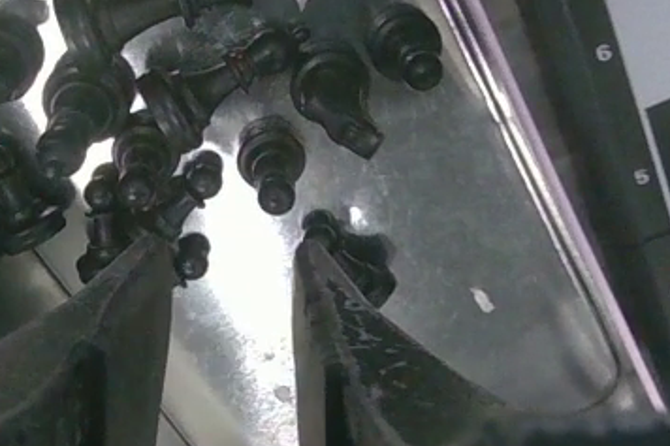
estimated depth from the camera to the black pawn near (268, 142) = 19 cm
